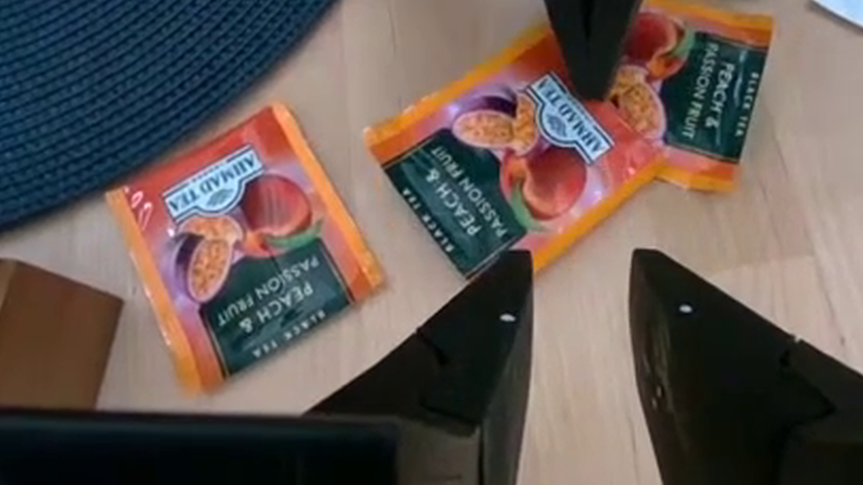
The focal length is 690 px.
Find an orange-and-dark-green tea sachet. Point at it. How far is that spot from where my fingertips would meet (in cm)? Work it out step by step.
Where the fingertips would meet: pixel (569, 284), depth ≈ 11.0 cm
Orange-and-dark-green tea sachet: pixel (256, 262), depth ≈ 21.2 cm
Ahead = object depth − fingertip depth = 21.2 − 11.0 = 10.2 cm
Right of the fingertips ≈ -8.7 cm
Down from the fingertips ≈ 1.2 cm
Distance = √(ahead² + right² + down²) = √(10.2² + (-8.7)² + 1.2²) = 13.5 cm
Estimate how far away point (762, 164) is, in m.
0.222
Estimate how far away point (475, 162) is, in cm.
21.9
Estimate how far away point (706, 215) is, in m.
0.216
